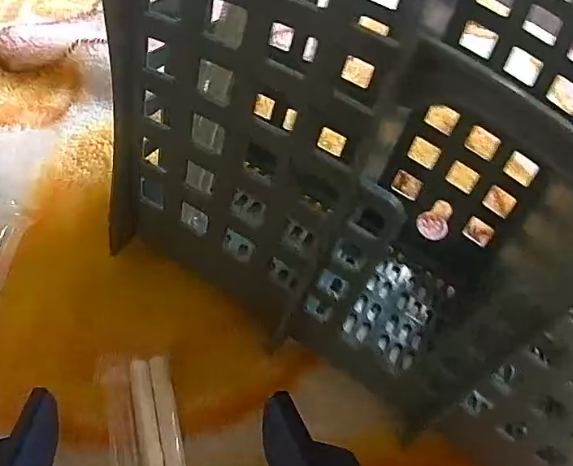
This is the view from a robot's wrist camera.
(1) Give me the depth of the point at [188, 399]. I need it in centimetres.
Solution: 13.4 centimetres
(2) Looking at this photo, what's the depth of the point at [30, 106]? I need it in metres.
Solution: 0.196 metres
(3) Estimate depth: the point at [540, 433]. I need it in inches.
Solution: 4.9 inches
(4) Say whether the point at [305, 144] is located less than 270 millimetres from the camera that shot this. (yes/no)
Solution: yes
